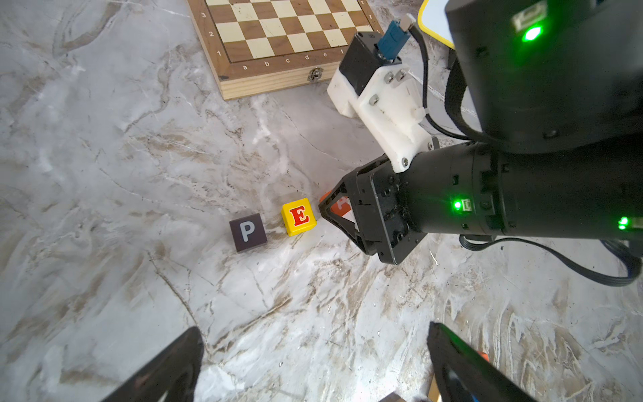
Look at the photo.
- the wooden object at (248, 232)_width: 2.9 cm
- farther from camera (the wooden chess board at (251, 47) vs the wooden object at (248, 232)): the wooden chess board
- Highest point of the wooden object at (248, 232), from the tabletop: 1.5 cm
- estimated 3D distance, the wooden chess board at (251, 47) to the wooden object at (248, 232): 19.8 cm
